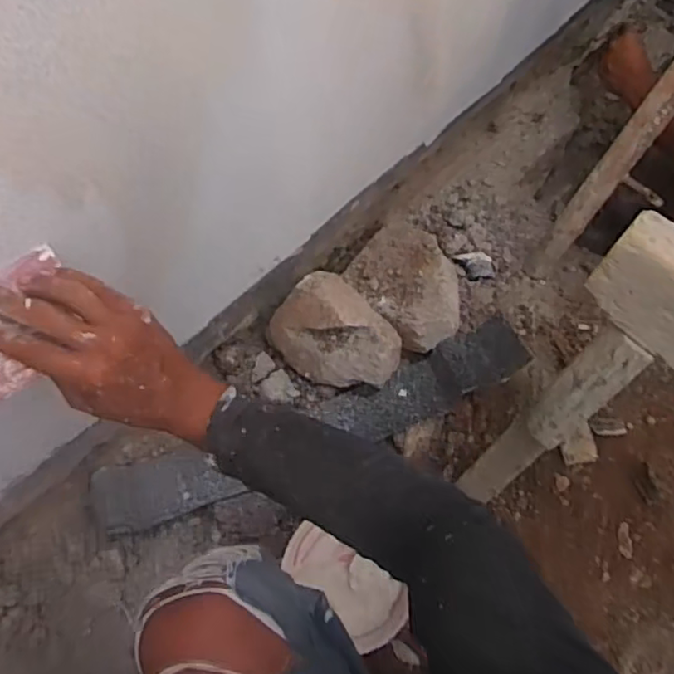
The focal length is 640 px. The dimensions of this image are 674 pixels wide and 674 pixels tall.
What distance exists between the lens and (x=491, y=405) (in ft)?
3.123

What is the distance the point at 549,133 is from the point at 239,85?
2.769ft

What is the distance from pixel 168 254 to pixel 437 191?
2.010 feet

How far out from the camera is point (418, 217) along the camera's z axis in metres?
1.110

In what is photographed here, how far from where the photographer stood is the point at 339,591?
0.848 m

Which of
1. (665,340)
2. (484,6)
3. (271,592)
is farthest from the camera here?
(484,6)

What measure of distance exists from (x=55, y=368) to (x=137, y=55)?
229 millimetres

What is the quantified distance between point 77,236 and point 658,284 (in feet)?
1.459

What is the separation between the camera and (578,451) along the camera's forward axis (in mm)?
886

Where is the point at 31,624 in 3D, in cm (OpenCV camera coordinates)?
(-41.4, 39.1, 87.2)

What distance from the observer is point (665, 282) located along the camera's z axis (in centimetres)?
44.0

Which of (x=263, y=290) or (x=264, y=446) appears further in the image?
(x=263, y=290)

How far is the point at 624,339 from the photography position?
0.483 m

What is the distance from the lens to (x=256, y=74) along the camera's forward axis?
1.839ft

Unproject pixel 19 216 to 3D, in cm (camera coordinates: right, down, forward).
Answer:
(-23.2, -8.8, 46.9)

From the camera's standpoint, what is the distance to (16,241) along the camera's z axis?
483mm

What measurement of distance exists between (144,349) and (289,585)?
0.743 ft

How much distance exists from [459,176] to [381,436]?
51.3 cm

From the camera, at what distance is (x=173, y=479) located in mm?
901

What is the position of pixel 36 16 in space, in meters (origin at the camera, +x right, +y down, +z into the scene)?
(-0.173, -0.185, 0.371)

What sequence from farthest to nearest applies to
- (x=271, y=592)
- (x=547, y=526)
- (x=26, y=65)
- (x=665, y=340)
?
(x=547, y=526) > (x=271, y=592) > (x=665, y=340) > (x=26, y=65)

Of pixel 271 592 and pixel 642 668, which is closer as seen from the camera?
pixel 271 592
